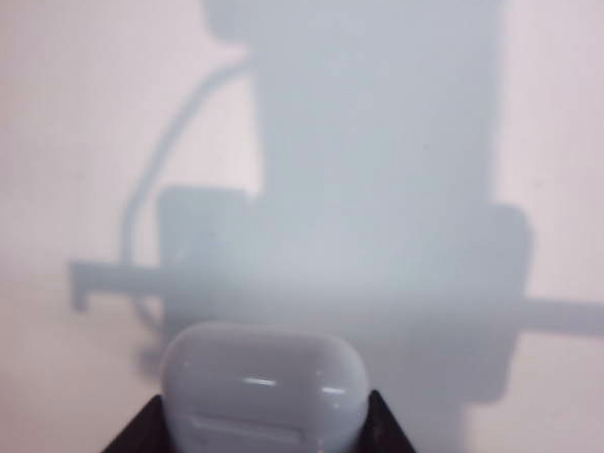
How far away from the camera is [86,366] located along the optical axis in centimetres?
16.8

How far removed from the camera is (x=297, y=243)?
145 mm

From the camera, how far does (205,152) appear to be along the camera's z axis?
14.3cm

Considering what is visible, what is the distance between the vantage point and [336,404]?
86mm

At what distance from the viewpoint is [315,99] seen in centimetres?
13.4

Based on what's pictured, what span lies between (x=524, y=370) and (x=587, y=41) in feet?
0.309

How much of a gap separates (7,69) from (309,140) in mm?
97

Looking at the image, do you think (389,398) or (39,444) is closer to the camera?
(389,398)

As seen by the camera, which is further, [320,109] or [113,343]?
[113,343]

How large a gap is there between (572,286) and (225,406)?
10.4cm

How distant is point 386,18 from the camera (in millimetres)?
125

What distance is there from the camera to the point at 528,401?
143 mm

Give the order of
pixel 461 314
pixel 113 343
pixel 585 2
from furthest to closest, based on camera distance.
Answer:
pixel 113 343, pixel 461 314, pixel 585 2

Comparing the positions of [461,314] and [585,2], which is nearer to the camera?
[585,2]

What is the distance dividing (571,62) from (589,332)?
77 mm

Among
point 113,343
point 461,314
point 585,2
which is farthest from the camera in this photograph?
point 113,343

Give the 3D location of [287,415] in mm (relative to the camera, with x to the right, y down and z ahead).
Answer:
(-3, 35, 86)

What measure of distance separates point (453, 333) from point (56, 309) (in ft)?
0.438

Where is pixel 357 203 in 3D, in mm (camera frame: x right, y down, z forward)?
(17, -7, 139)

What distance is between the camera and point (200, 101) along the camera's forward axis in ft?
0.458

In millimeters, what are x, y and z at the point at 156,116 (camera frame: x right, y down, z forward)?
(-44, -33, 143)

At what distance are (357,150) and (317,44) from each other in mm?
31

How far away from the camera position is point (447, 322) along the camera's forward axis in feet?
0.466
